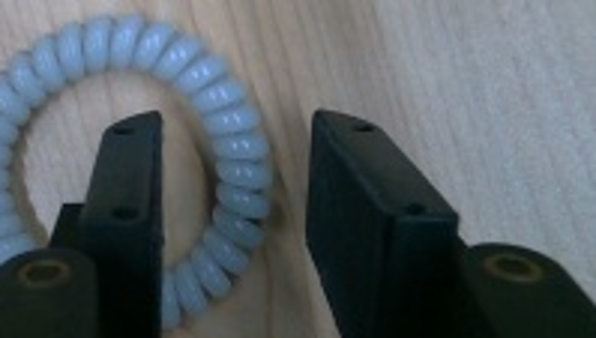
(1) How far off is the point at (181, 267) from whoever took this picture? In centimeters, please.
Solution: ~11.1cm
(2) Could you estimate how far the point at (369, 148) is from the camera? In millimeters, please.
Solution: ~85mm
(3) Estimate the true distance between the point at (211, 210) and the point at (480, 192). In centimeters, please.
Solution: ~4.6cm
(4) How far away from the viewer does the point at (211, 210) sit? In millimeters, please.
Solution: ~113mm
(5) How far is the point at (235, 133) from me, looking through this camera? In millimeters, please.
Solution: ~109mm
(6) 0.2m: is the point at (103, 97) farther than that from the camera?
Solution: No
